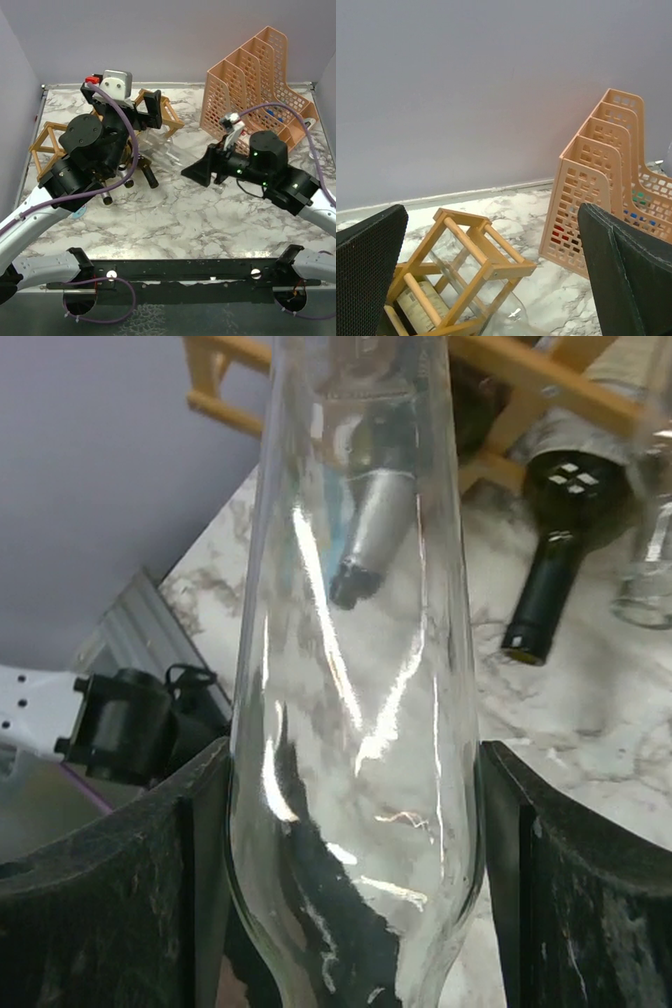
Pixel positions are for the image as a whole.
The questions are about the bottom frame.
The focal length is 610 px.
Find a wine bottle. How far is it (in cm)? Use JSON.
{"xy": [357, 686], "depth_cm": 12.8}
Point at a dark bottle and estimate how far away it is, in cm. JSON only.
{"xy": [553, 546], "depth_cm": 35.9}
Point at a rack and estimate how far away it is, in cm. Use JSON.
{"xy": [546, 378], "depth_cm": 30.5}
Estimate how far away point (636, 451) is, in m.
0.271
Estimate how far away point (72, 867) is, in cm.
7.4
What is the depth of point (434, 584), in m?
0.139
